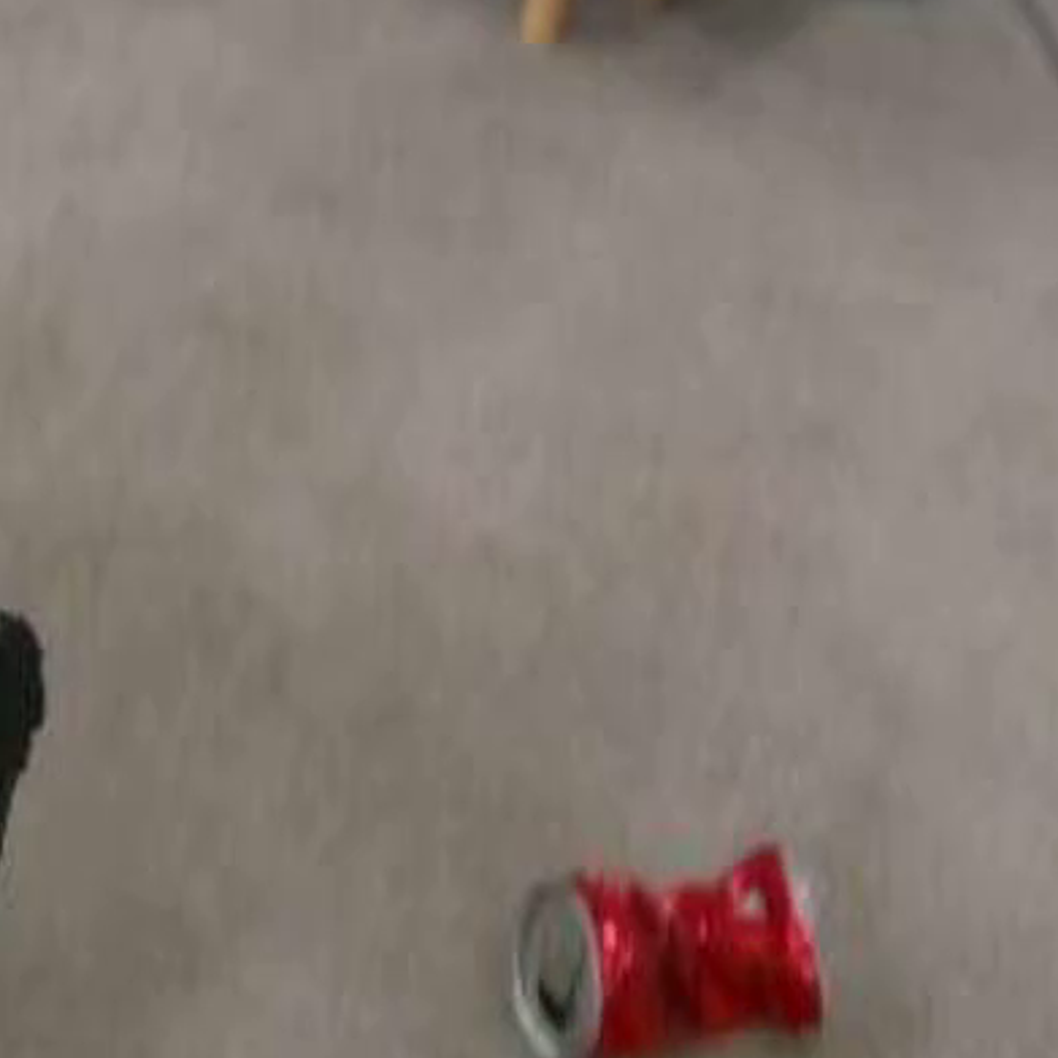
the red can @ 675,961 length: 11.6 cm
